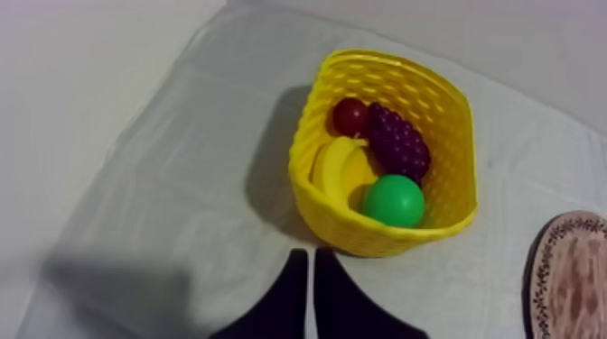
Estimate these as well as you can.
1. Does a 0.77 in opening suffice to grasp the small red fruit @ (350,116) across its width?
no
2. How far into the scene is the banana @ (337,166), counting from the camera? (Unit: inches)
Somewhere near 15.9 in.
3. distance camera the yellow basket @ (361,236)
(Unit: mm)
It's roughly 298 mm from the lens.
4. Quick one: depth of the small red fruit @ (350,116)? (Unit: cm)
Maybe 43.5 cm.
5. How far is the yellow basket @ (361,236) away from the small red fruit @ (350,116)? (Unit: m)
They're about 0.186 m apart.
